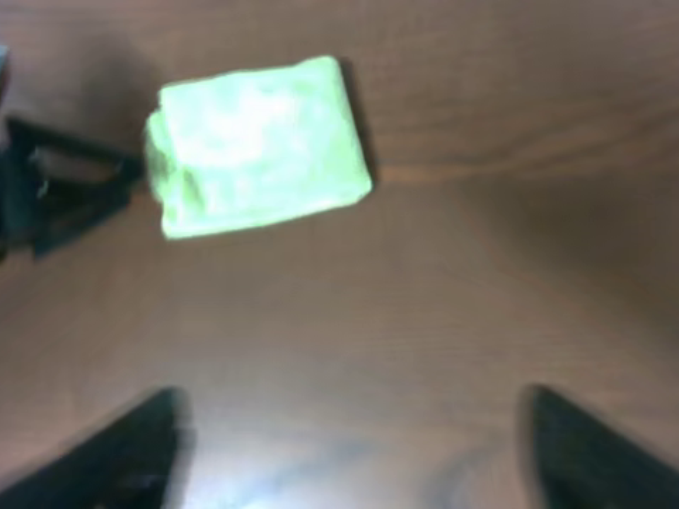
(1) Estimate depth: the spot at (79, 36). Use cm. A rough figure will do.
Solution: 42 cm.
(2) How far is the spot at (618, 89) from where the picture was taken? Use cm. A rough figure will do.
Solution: 33 cm.
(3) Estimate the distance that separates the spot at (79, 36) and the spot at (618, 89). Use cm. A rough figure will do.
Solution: 46 cm.
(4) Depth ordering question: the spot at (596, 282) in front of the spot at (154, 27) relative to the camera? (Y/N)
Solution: Y.
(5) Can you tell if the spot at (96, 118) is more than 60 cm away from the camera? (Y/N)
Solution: N.
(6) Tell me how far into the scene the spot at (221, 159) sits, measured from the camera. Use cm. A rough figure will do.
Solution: 32 cm.
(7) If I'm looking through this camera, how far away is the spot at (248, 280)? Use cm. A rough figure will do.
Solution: 34 cm.
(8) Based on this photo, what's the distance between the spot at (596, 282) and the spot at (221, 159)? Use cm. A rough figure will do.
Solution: 27 cm.
